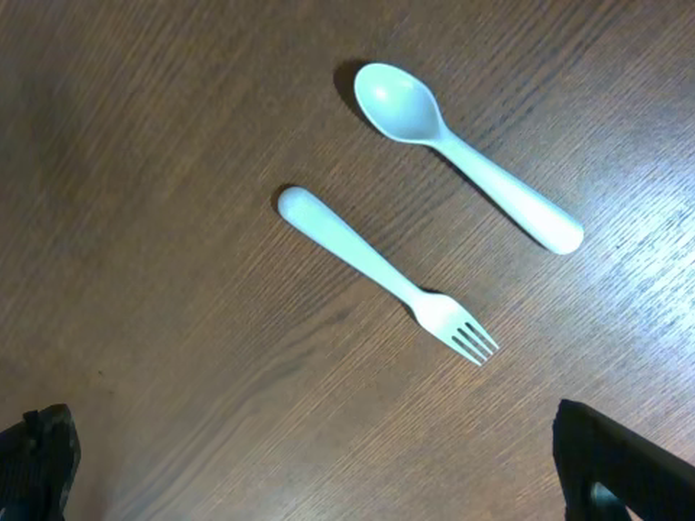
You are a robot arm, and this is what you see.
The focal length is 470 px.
What distance is pixel (22, 313) from the camera at? Roughly is fine. Tell me briefly.
Answer:
I'd estimate 12 in.
camera to the white spoon near (459, 151) distance pls
Roughly is fine. Tell me briefly.
Answer:
Approximately 11 in.
What is the distance between the camera and the white fork near (387, 275)? Roughly is fine. Tell me briefly.
Answer:
Depth: 12 in.
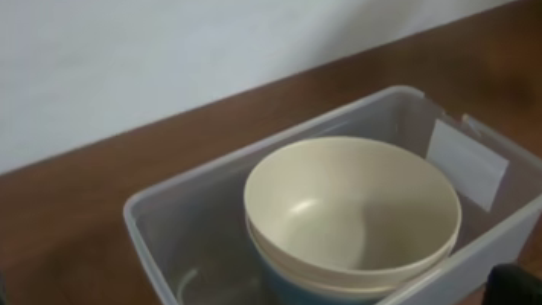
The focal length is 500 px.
What distance is the container near (194, 243) from the camera at? Roughly is fine. Tell me briefly.
Answer:
I'd estimate 18 in.
camera to pixel (489, 183) distance pls
Roughly is fine. Tell me briefly.
Answer:
Approximately 18 in.
What is the distance between the camera and pixel (385, 232)? Roughly is fine. Tell me briefly.
Answer:
Depth: 18 in.
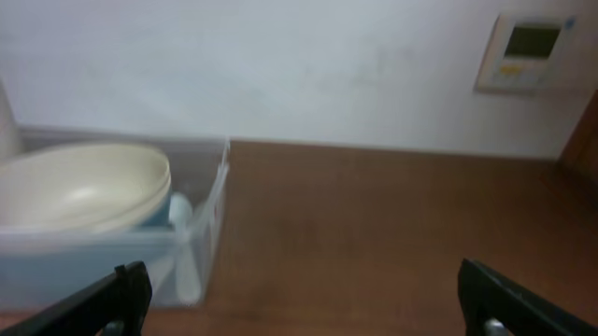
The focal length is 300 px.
What distance is the small control panel near (533, 47) from the camera at? Roughly is fine. Tell me briefly.
Answer:
I'd estimate 21 in.
camera to the pale utensil near (186, 248) distance pls
Roughly is fine. Tell me briefly.
Answer:
Approximately 9 in.
What is the distance between the camera and pixel (223, 106)? Roughly is fine. Tell me briefly.
Answer:
Depth: 24 in.
